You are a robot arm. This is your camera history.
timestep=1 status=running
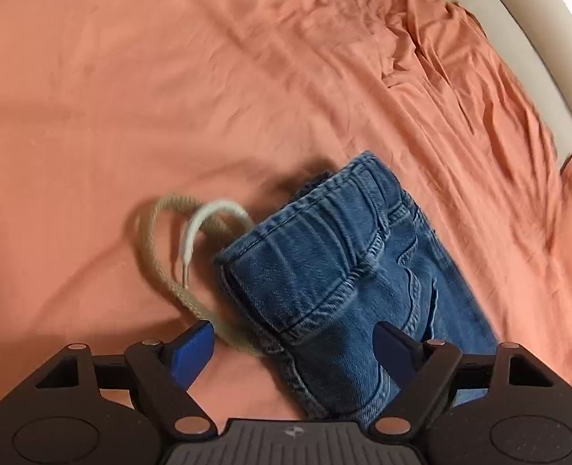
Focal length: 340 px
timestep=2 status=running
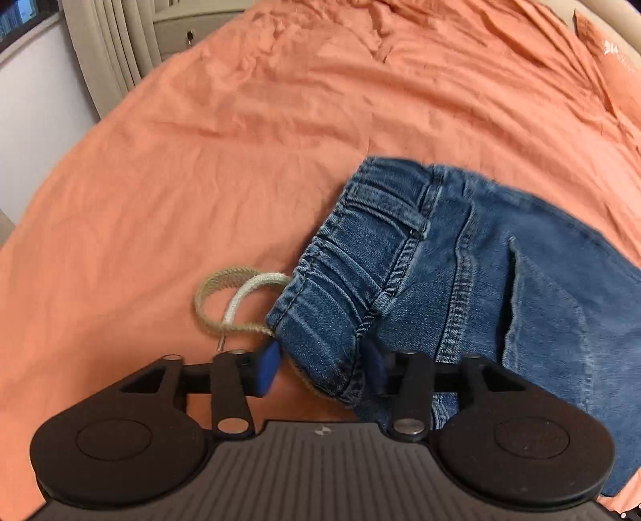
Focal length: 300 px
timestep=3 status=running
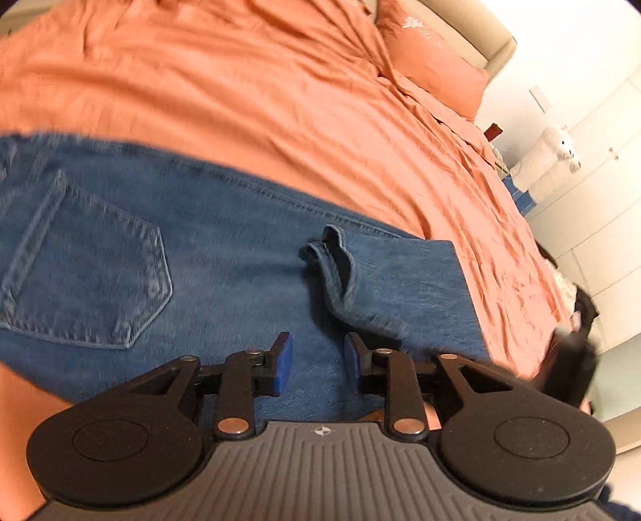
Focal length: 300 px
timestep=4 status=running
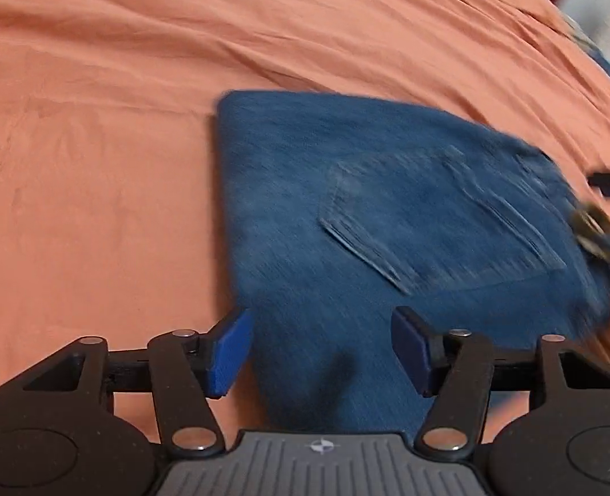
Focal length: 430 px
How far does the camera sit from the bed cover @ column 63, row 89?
~10.7 in

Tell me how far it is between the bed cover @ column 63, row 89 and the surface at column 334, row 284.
~9.8 in

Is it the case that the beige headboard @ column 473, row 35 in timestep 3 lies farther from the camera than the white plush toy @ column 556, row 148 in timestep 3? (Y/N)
N

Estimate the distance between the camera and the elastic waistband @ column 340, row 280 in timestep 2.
~6.4 in

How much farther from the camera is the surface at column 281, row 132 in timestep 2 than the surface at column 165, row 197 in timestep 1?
3.0 in

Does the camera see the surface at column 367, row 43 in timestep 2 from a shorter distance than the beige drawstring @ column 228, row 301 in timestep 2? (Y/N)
N

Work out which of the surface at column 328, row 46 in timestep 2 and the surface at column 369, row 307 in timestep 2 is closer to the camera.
The surface at column 369, row 307 in timestep 2

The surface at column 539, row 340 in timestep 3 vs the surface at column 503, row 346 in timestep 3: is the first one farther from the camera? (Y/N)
Y

